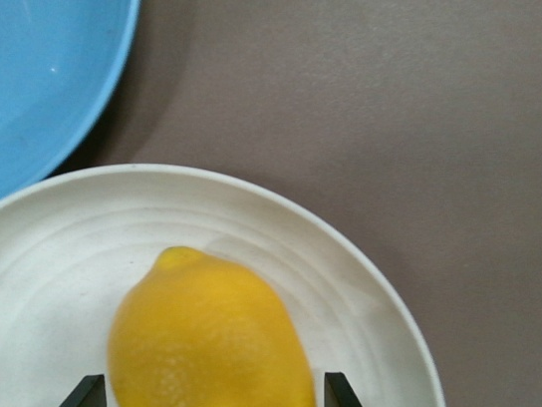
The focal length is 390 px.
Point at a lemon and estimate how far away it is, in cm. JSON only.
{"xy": [212, 381], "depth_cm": 12.0}
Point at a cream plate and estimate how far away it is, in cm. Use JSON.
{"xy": [22, 289], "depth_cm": 15.8}
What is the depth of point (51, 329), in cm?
16.5
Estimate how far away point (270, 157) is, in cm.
15.7
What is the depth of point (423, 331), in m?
0.162
